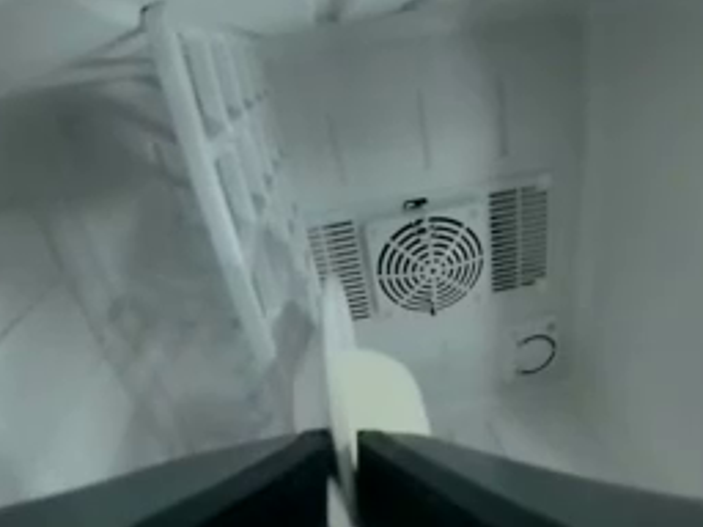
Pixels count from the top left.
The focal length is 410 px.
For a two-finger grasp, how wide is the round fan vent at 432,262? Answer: Roughly 7.8 cm.
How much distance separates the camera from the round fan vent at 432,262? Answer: Roughly 29.6 cm.
